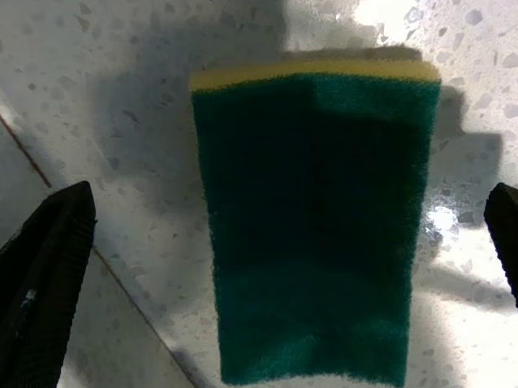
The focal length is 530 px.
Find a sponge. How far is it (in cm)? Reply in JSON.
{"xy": [314, 127], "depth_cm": 13.4}
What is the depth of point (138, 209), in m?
0.158
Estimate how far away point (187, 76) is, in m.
0.139
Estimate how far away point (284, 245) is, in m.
0.150
